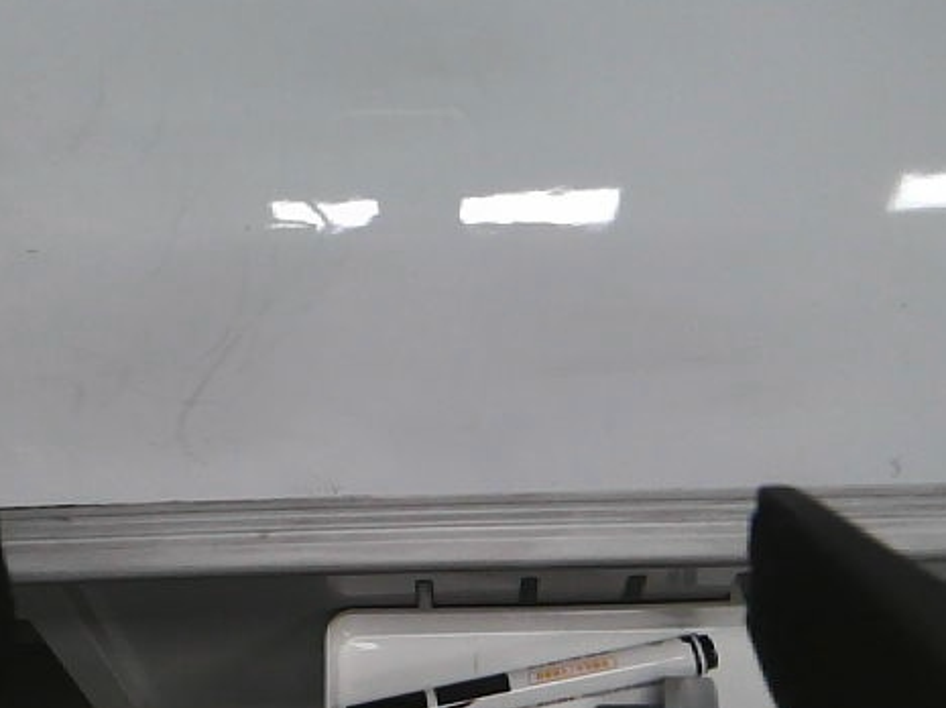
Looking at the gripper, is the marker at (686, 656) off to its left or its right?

Right, I think.

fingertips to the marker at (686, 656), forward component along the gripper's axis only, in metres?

Approximately 0.211m.

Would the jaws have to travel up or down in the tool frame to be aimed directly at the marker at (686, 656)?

Move the gripper down.

